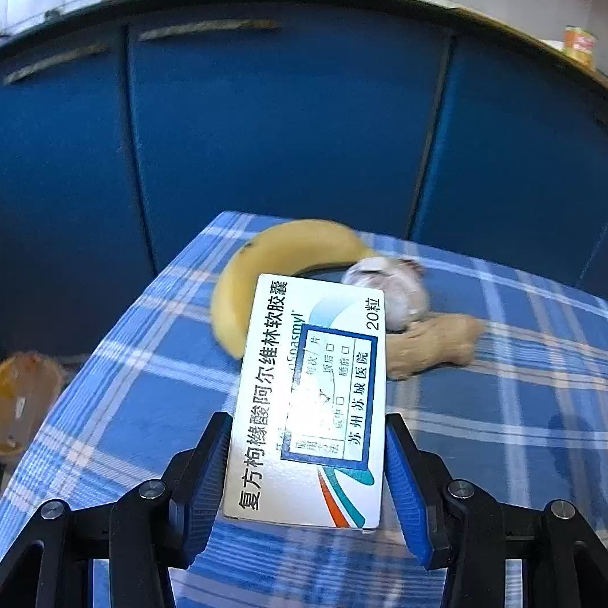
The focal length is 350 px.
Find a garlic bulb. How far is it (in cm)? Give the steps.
Pixel: (396, 277)
Opposite edges: (366, 258), (422, 317)
Size in pixels = sqrt((422 - 366)**2 + (317 - 258)**2) = 81 px
Actual size ~ 4.9 cm
Depth = focal length * actual size / size in pixels = 350 * 4.9 / 81 = 21.2 cm
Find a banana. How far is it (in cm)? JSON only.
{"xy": [297, 247], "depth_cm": 23.6}
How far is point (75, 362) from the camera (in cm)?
56.5
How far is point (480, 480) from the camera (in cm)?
15.1
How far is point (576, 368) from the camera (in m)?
0.21
